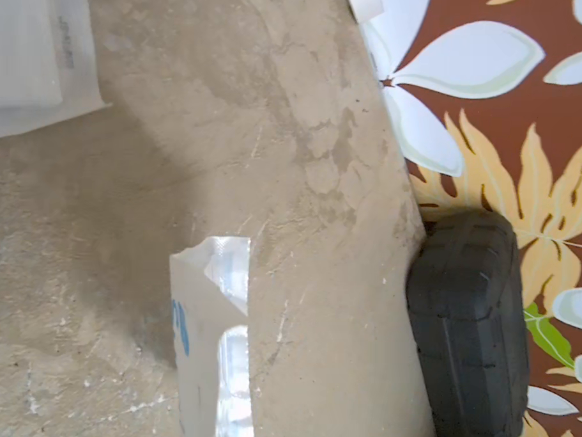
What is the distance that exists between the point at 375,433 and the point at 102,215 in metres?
0.32

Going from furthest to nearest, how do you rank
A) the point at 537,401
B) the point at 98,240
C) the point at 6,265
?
the point at 537,401 > the point at 98,240 > the point at 6,265

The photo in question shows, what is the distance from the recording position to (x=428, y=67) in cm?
42.1

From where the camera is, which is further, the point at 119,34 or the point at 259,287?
the point at 259,287

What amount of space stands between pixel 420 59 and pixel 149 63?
0.29 meters

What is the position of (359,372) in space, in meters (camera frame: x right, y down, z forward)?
(0.053, 0.120, 0.366)

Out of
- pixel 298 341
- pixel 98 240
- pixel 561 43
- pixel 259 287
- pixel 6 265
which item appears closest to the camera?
pixel 6 265

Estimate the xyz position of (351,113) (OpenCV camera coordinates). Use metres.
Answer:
(0.042, -0.074, 0.354)

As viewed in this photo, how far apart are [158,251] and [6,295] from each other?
72 mm

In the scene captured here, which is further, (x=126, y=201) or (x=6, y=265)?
(x=126, y=201)

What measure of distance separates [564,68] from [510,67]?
34 millimetres

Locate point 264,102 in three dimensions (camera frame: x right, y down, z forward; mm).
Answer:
(-18, -64, 264)

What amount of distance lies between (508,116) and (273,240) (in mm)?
265

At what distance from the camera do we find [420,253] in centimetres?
46.9

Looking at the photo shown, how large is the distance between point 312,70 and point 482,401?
1.108ft

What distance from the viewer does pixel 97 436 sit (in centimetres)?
16.6

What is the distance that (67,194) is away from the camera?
158mm

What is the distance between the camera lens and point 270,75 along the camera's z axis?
27.0 centimetres

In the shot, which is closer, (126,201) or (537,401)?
(126,201)

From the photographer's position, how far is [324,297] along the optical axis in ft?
1.06

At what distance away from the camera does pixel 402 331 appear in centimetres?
43.7

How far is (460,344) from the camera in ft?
1.39

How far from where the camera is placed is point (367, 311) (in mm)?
377
